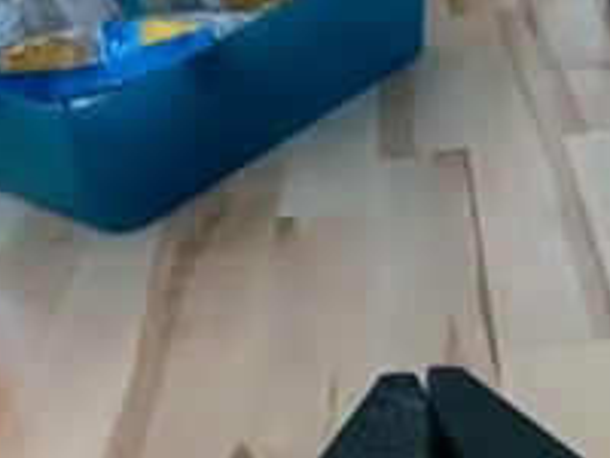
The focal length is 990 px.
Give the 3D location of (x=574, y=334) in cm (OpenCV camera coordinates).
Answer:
(9.2, 3.6, 33.5)

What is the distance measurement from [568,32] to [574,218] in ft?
0.685

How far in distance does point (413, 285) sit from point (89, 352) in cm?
12.6

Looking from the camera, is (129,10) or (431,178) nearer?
(431,178)

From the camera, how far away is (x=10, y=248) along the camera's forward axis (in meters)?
0.465

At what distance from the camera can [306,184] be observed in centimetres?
46.6

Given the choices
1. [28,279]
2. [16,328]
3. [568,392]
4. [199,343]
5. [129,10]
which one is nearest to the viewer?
[568,392]

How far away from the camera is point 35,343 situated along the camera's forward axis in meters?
0.393

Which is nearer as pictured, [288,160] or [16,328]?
[16,328]

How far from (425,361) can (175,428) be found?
8.7 centimetres

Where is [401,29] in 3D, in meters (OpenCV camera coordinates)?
(0.054, -0.111, 0.553)

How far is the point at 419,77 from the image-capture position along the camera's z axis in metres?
0.551

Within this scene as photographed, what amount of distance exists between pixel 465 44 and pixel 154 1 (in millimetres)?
184

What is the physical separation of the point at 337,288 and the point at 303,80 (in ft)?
0.508

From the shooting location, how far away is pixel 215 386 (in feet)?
1.141

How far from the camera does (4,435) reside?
34.6 cm

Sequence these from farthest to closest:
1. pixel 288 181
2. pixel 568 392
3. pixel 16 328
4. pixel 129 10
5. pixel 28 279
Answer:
pixel 129 10 → pixel 288 181 → pixel 28 279 → pixel 16 328 → pixel 568 392

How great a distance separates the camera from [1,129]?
0.473 metres

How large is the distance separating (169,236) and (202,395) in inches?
4.68

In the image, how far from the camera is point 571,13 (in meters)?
0.591

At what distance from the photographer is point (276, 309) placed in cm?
38.2

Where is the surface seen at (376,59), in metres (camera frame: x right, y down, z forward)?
(0.040, -0.093, 0.545)

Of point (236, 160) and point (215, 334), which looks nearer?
point (215, 334)
